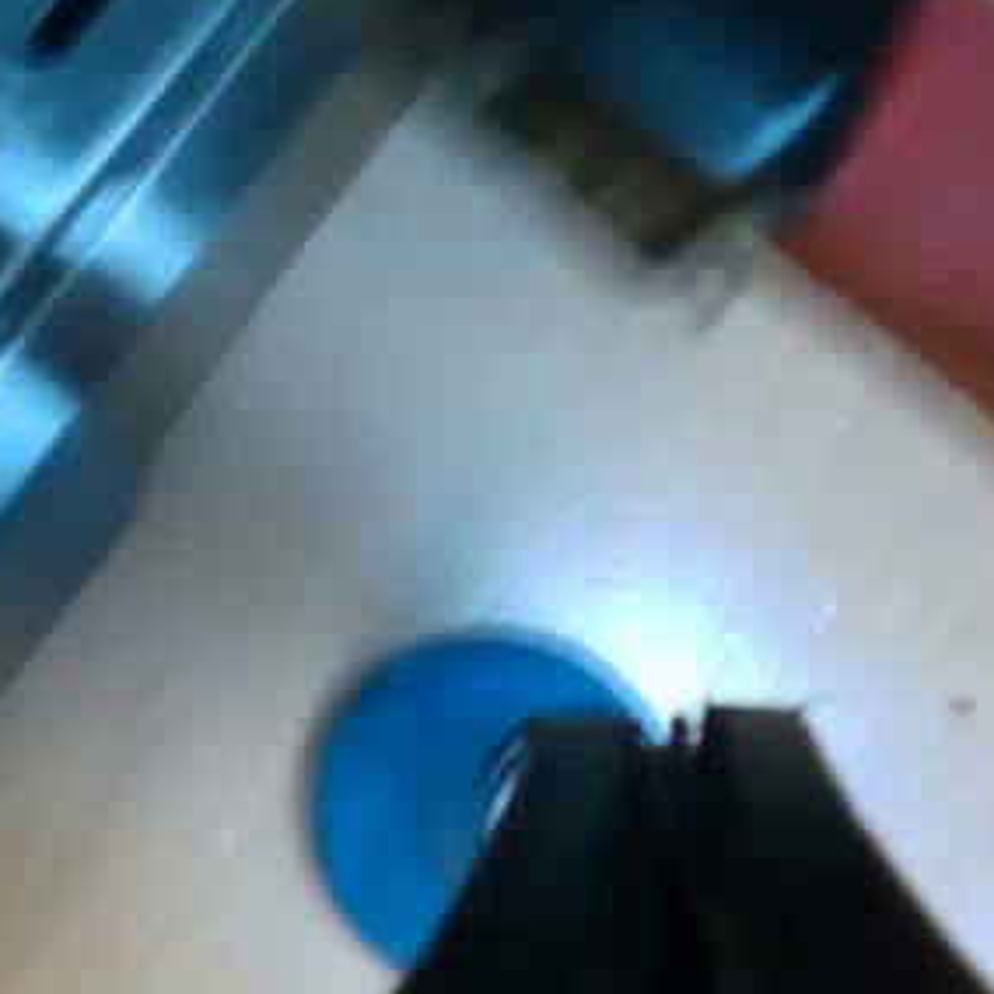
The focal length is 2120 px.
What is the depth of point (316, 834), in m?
0.284
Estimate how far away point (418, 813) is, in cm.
27.8
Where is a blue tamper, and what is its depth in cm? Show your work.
Position in the image: (404, 792)
Edge pixels: (323, 881), (557, 640)
Span in the image = √((557 - 323)² + (881 - 640)²) = 336 px
True span ≈ 4.5 cm
Distance = focal length · true span / span in the image = 2120 · 4.5 / 336 = 28.4 cm
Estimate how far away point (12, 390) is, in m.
0.243
